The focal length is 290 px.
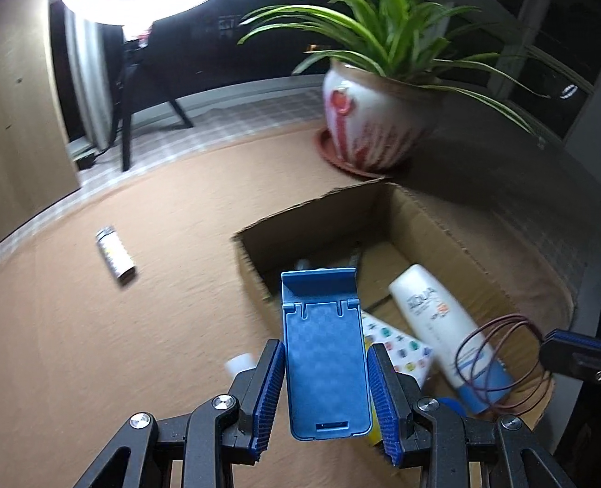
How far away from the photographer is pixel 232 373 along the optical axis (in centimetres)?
19.8

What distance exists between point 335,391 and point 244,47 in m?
0.614

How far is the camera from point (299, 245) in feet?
0.861

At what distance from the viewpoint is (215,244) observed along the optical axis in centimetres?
28.3

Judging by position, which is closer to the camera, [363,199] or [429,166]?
[363,199]

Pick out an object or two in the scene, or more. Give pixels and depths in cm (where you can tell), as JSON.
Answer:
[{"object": "coil", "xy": [496, 355]}, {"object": "open cardboard box", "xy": [417, 216], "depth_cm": 25.9}, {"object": "blue plastic phone stand", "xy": [324, 366], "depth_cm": 11.4}]

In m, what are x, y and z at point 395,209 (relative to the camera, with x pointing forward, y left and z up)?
(0.278, -0.096, 0.037)

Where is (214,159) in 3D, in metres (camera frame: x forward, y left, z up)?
(0.378, 0.122, 0.121)

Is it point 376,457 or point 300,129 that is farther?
point 300,129

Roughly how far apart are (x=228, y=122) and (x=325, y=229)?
12.54 inches

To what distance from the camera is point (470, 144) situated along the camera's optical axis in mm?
528

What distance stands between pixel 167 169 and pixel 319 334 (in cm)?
34.1

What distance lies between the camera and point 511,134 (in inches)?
26.59

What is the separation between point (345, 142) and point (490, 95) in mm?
1161

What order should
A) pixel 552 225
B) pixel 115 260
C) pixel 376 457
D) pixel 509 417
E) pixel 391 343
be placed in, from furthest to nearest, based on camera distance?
pixel 552 225 > pixel 115 260 > pixel 391 343 > pixel 376 457 > pixel 509 417

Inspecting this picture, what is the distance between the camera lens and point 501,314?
0.202 metres

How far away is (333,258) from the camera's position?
0.905 feet

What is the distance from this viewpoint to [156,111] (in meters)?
0.457
